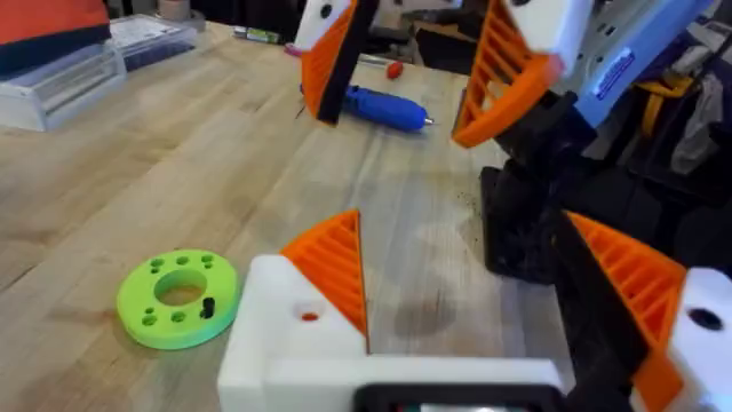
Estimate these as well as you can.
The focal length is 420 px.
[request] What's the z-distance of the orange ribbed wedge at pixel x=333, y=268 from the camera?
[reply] 15.4 cm.
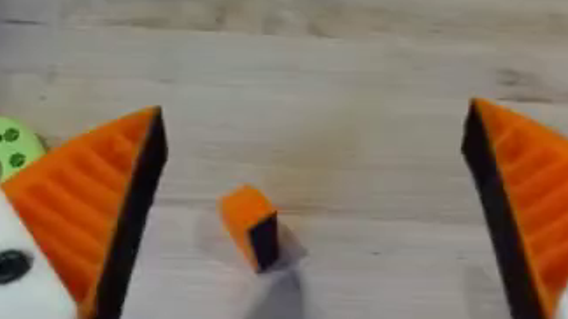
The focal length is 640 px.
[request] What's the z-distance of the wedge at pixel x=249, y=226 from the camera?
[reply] 32.4 cm.
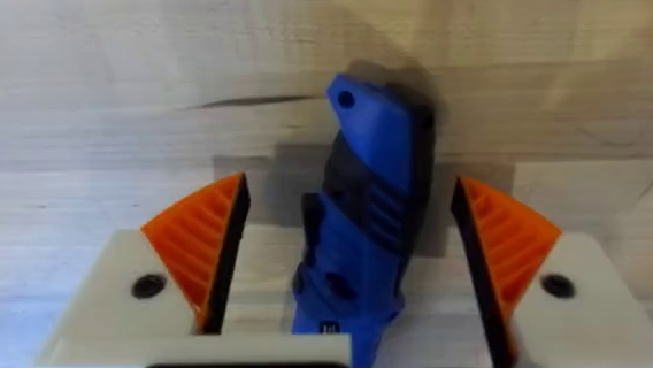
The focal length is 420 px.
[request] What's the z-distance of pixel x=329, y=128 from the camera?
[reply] 20.2 cm.
